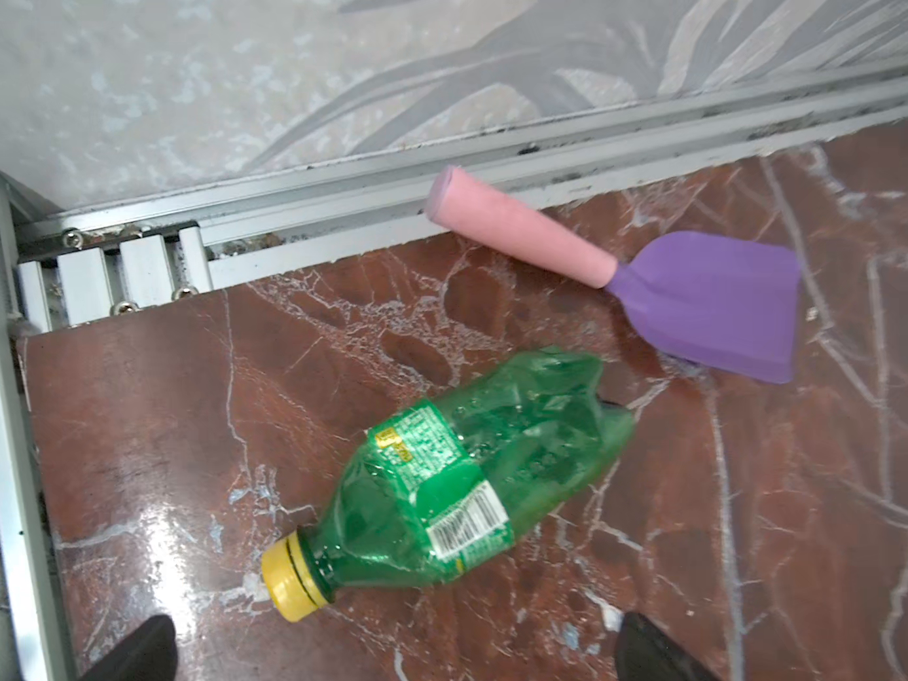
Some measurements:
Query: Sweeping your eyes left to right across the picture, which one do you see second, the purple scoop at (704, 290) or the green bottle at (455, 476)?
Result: The purple scoop.
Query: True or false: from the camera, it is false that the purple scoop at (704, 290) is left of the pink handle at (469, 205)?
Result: True.
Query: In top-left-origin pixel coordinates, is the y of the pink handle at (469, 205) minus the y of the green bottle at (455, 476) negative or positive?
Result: Negative.
